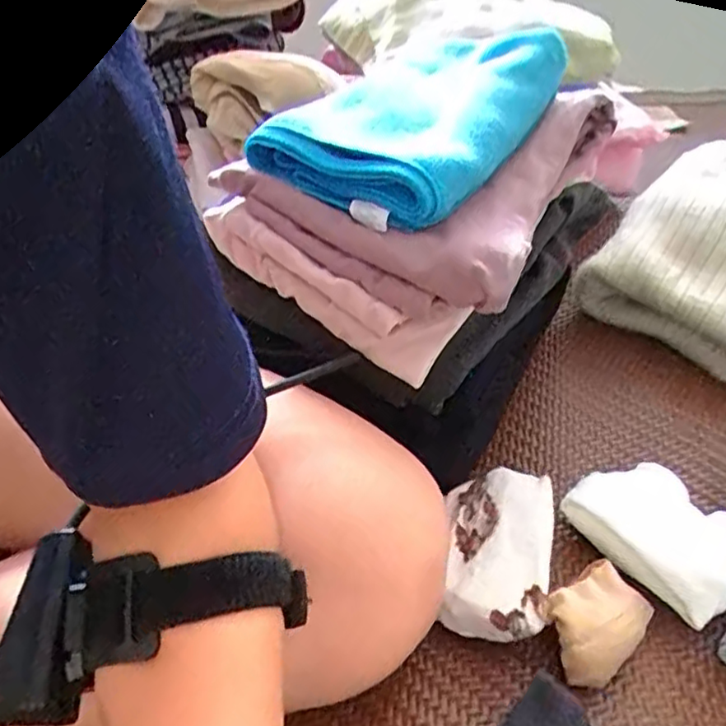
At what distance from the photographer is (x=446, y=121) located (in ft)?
1.229

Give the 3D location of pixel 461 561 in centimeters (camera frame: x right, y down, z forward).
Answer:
(5.3, 10.8, 35.2)

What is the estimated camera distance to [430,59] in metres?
0.439

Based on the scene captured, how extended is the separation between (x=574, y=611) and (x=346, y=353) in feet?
0.603

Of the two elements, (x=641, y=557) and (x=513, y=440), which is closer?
(x=641, y=557)

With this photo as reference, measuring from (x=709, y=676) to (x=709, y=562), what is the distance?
59 mm

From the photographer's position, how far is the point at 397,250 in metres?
0.339

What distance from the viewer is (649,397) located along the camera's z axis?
49.5 centimetres

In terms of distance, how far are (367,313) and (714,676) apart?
0.268m

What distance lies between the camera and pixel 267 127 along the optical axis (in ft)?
1.199

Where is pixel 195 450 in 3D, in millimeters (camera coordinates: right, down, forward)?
(-62, 32, 238)

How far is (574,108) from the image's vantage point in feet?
1.308

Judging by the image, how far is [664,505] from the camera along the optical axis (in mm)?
380

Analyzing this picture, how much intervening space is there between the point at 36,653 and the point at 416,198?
10.15 inches

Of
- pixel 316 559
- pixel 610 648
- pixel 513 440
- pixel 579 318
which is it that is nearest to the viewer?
pixel 316 559

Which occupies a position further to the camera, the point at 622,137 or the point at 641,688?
the point at 622,137

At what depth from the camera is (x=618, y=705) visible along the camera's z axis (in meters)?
0.332

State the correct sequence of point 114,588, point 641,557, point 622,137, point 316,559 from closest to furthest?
point 114,588, point 316,559, point 641,557, point 622,137

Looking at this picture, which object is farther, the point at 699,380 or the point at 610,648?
the point at 699,380

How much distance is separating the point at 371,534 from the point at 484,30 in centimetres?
45.4

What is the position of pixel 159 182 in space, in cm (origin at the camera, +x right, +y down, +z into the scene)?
(-6.1, -5.4, 19.4)

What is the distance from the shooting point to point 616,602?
34.6 centimetres

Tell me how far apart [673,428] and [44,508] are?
1.406 feet
